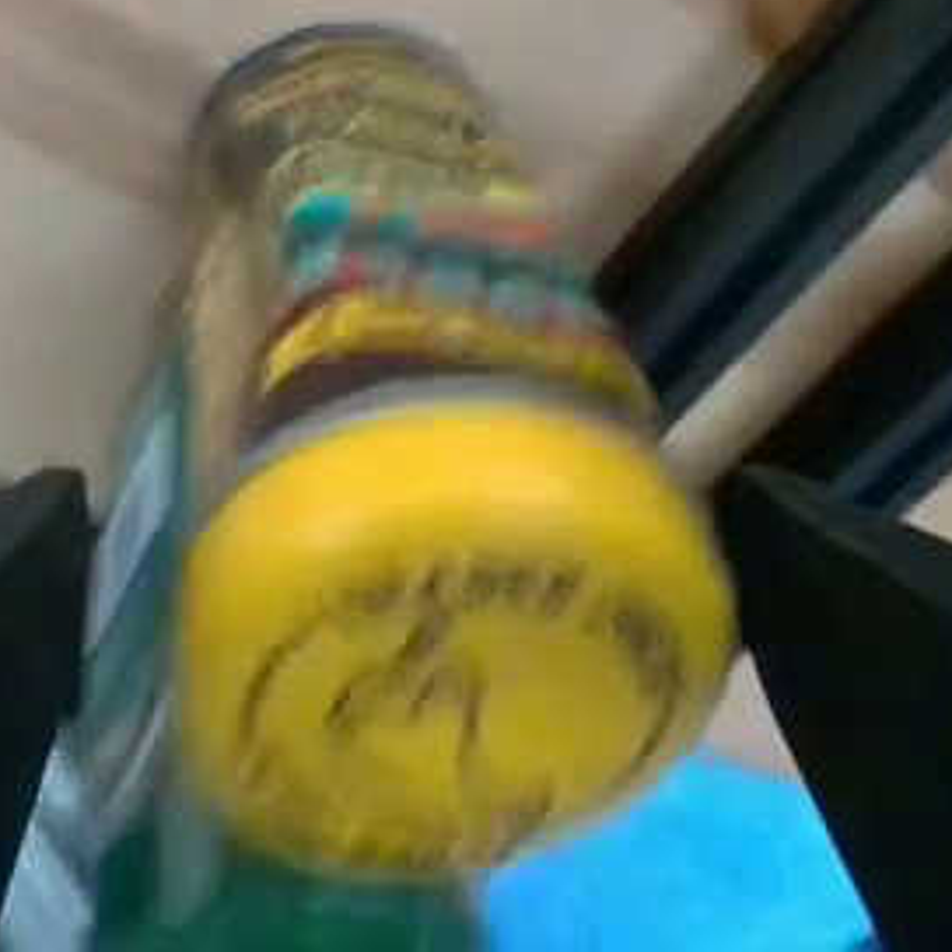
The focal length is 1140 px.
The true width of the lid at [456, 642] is 1.7in.
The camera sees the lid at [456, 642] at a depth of 3.3in.
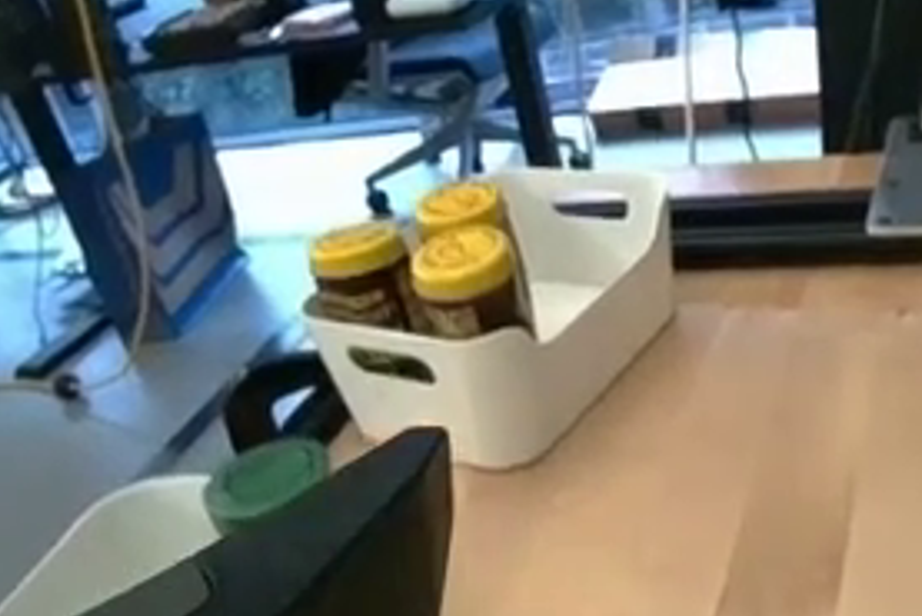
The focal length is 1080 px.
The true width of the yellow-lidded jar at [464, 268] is 2.0in.
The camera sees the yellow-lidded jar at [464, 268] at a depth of 19.9in.
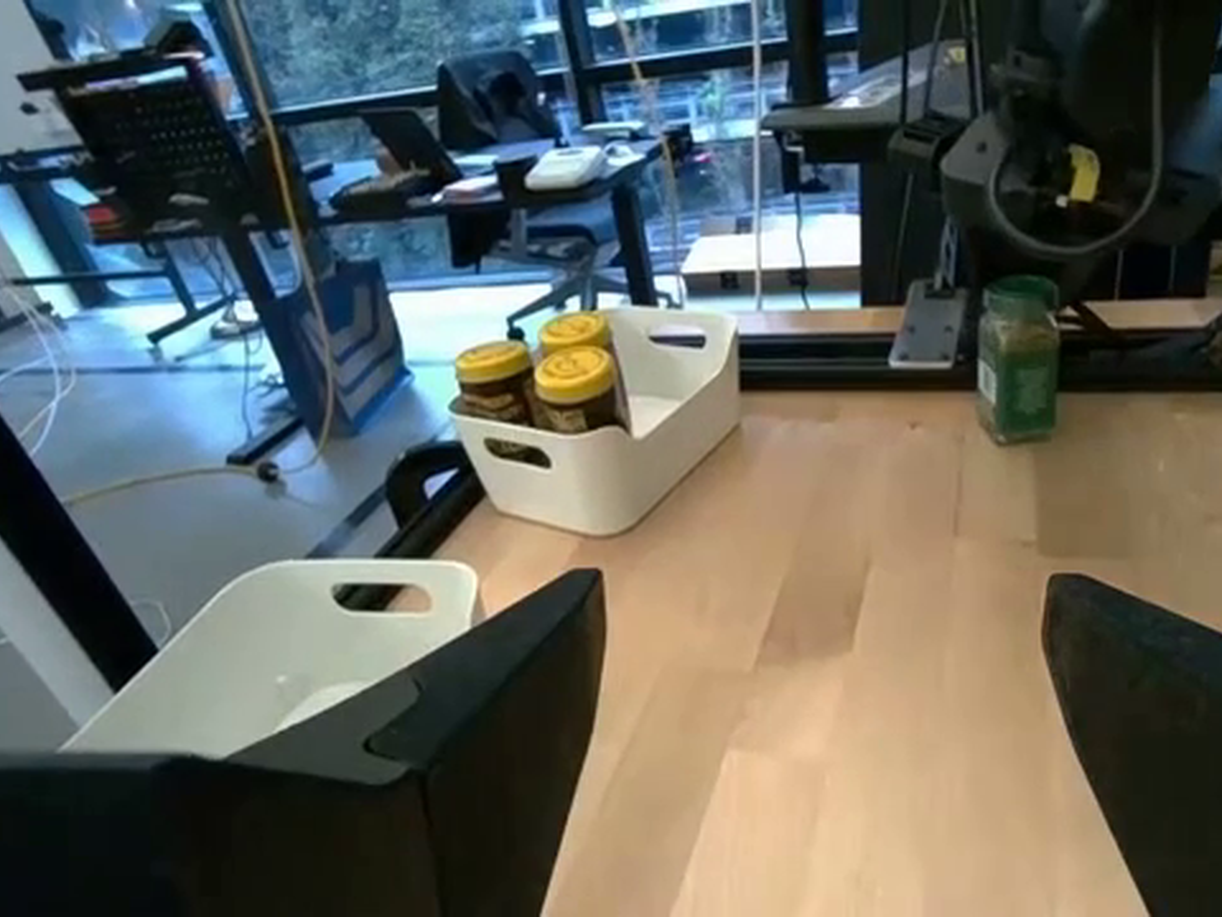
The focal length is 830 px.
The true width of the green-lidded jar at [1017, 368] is 2.0in.
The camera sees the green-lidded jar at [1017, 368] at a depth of 21.1in.
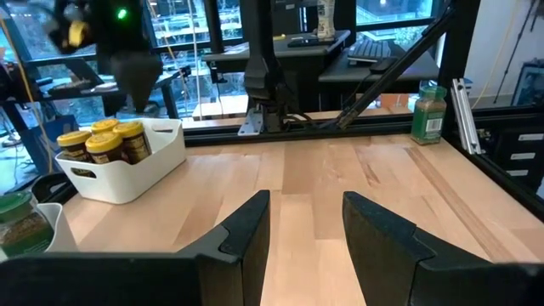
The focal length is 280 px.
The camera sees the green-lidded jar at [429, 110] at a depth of 20.2in.
